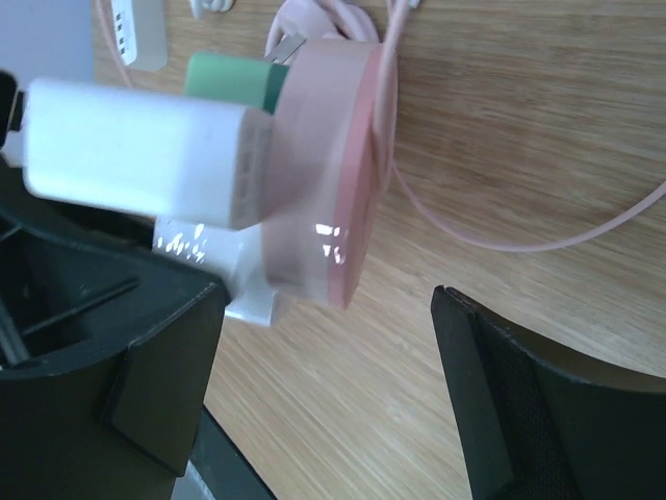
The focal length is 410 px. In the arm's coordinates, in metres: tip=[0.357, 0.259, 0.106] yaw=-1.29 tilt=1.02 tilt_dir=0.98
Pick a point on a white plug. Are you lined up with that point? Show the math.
White plug: at (139, 25)
Spot straight below the gripper: (453, 265)
Offset right in the picture ≈ -0.312 m
Offset up in the picture ≈ 0.185 m
Picture right, in the arm's axes = (cos(yaw), sin(yaw)) = (cos(-1.29), sin(-1.29)) = (0.277, -0.961)
Picture up, in the arm's axes = (-sin(yaw), cos(yaw)) = (0.961, 0.277)
Move = offset right · picture right + offset up · picture up = -0.312 · (0.277, -0.961) + 0.185 · (0.961, 0.277) = (0.091, 0.351) m
Goal = tip + move = (0.357, 0.259) + (0.091, 0.351) = (0.448, 0.610) m
Length of the move = √(0.091² + 0.351²) = 0.363 m
Lined up (within 0.02 m)? 0.363 ≥ 0.02, so no
